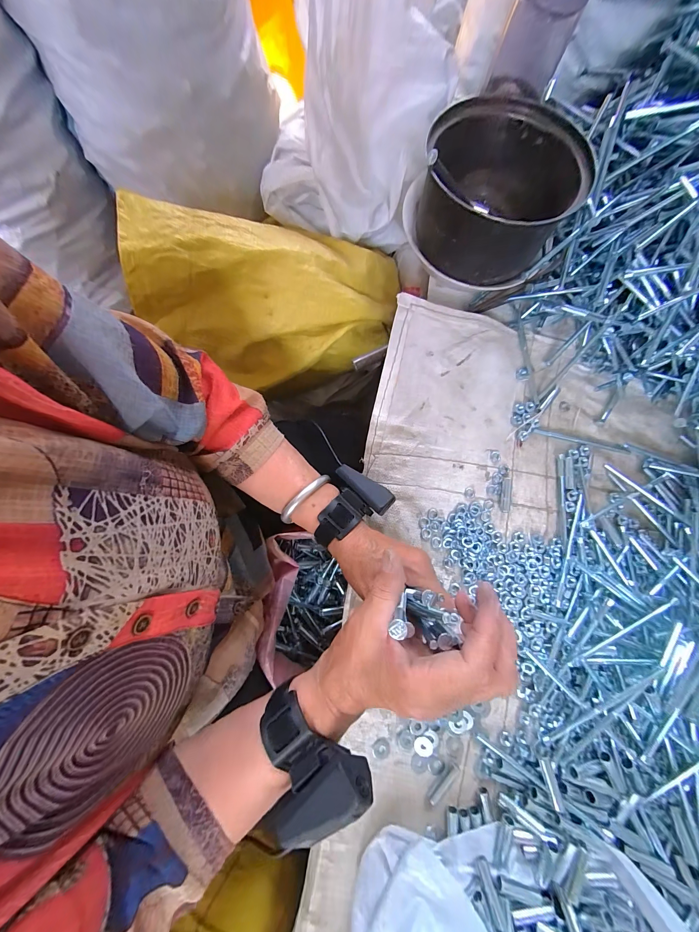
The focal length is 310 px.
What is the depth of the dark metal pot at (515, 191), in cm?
34.9
